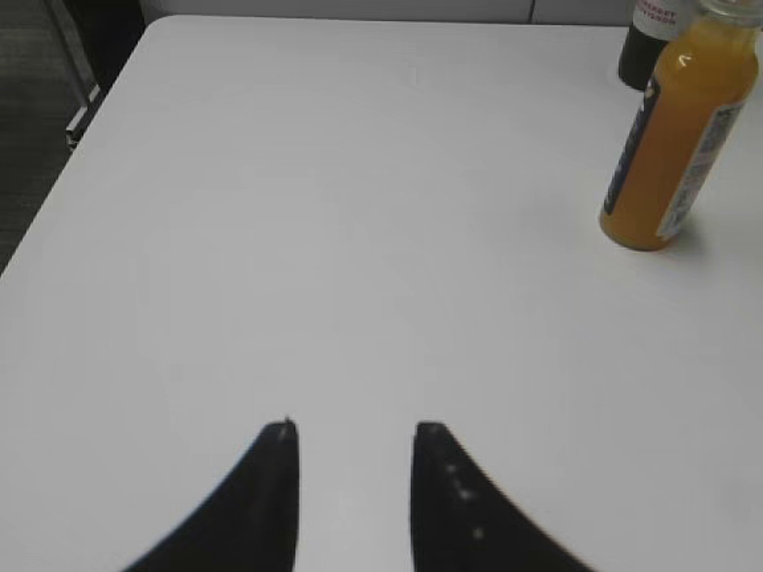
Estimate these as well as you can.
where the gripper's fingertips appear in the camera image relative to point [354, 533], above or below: above
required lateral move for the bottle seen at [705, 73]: right
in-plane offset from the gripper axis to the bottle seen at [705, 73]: right by 198 mm, up by 63 mm
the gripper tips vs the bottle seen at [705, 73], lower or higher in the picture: lower
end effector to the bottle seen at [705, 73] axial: 286 mm
